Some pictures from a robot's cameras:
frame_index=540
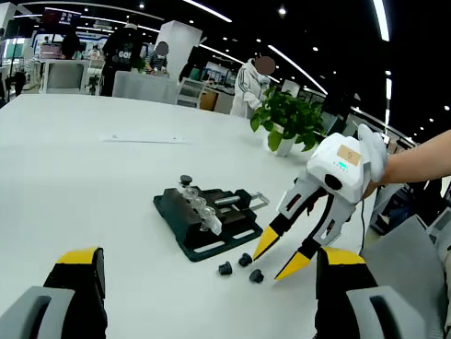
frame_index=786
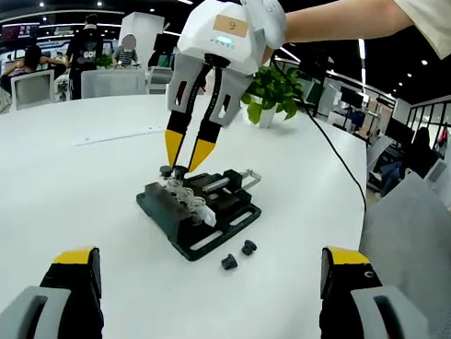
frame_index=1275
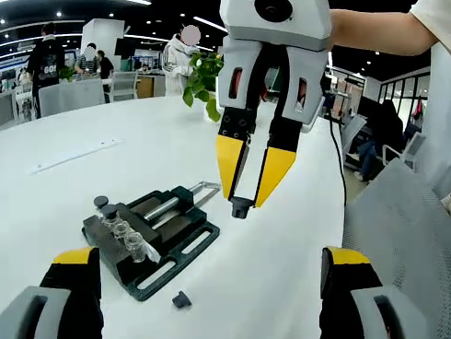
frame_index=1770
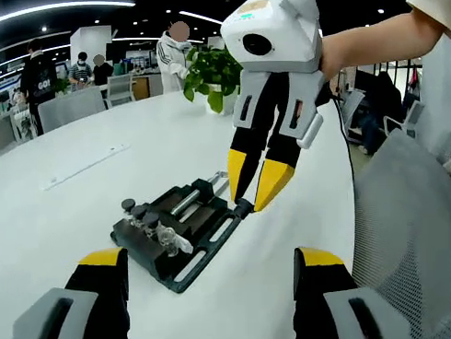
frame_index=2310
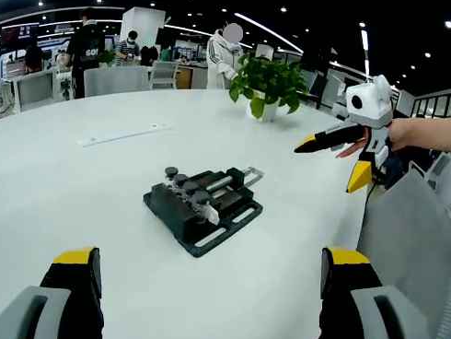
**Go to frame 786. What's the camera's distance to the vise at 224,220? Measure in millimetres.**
Around 278 millimeters.

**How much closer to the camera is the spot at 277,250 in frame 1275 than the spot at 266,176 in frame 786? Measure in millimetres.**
188 millimeters.

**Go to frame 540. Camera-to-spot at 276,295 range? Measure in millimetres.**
Around 222 millimeters.

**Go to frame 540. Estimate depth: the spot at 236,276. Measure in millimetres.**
Around 238 millimeters.

